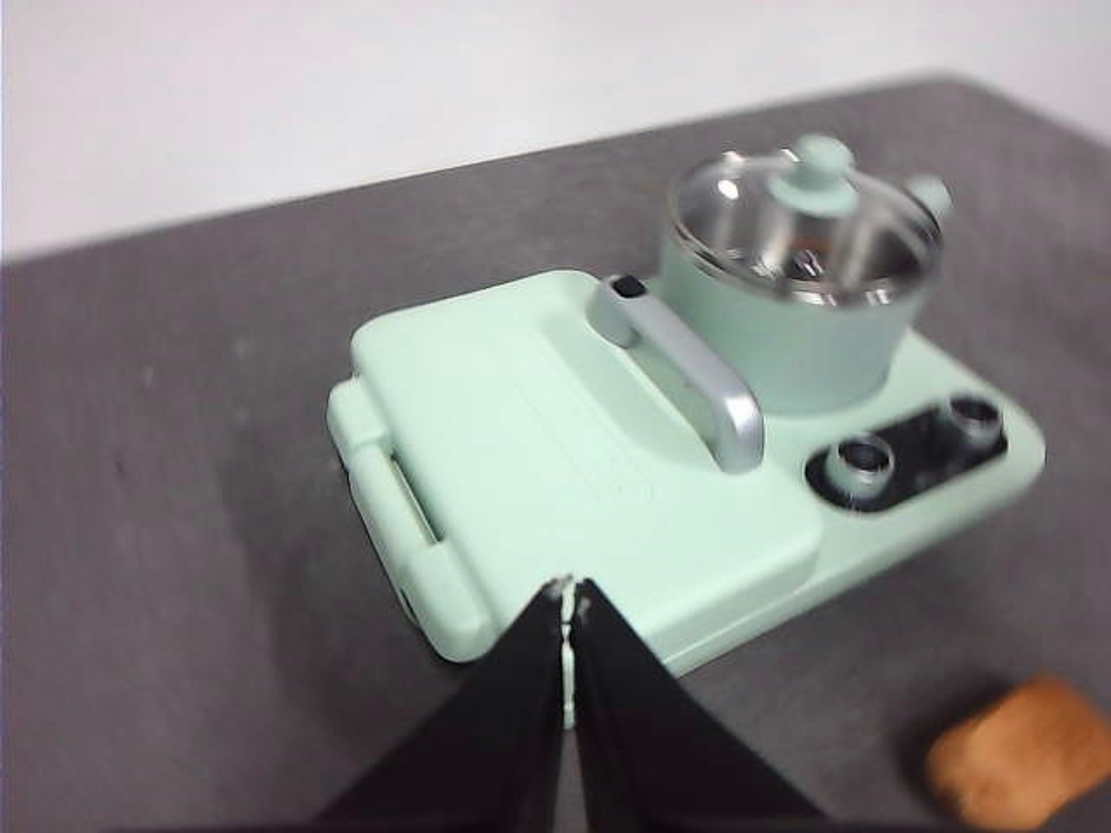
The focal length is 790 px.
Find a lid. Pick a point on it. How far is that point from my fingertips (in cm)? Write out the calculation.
Where the fingertips would meet: at (575, 606), depth ≈ 12.3 cm
Lid: at (792, 224), depth ≈ 44.7 cm
Forward = object depth - fingertip depth = 44.7 - 12.3 = 32.4 cm
Right of the fingertips ≈ 12.5 cm
Down from the fingertips ≈ -13.9 cm
Total distance = √(forward² + right² + down²) = √(32.4² + 12.5² + (-13.9)²) = 37.4 cm
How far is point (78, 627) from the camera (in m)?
0.411
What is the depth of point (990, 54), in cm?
108.9
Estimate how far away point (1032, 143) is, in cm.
89.6
